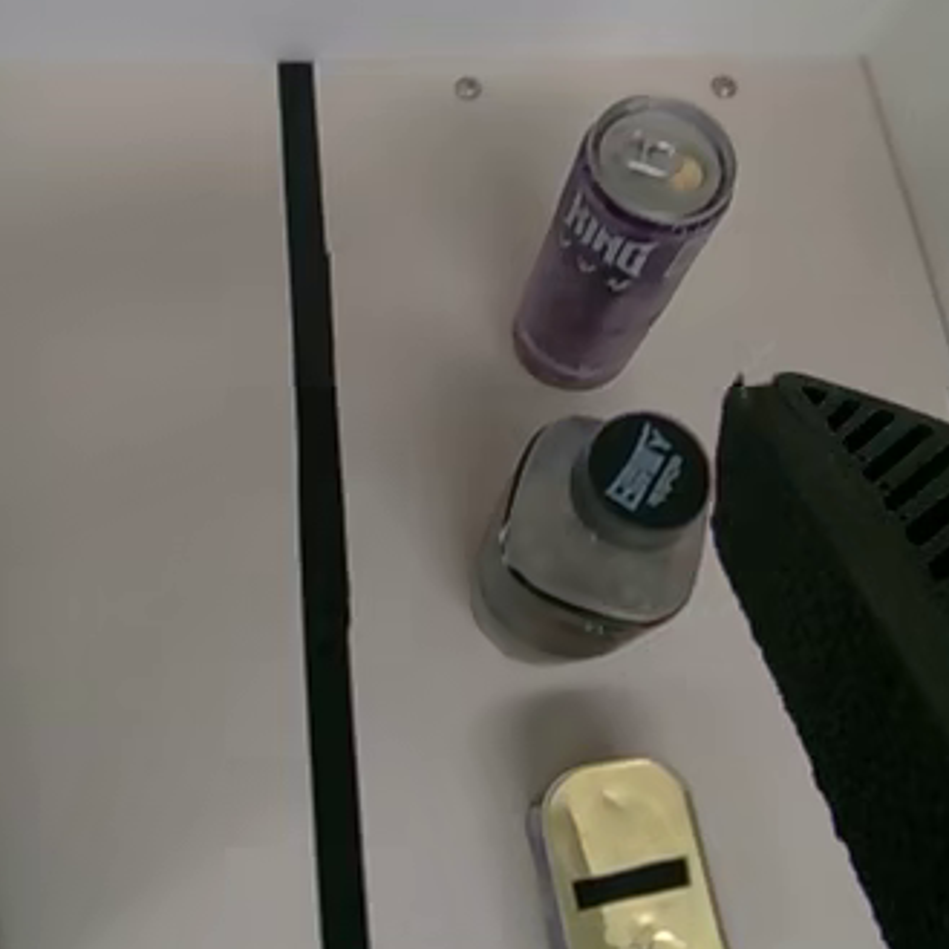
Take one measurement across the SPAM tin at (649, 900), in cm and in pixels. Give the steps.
Physical size ≈ 5.6 cm
Opposite edges: (555, 919), (711, 888)
Size in pixels = √((711 − 555)² + (919 − 888)²) = 159 px
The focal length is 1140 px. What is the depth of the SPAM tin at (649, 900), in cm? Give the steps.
Depth = focal length × physical size ÷ size in pixels = 1140 × 5.6 ÷ 159 = 40.2 cm
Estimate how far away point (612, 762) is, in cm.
41.2
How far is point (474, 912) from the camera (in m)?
0.43
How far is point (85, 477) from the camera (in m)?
0.49
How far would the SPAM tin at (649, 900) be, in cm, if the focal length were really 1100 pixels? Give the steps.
Depth = focal length × physical size ÷ size in pixels = 1100 × 5.6 ÷ 159 = 38.7 cm
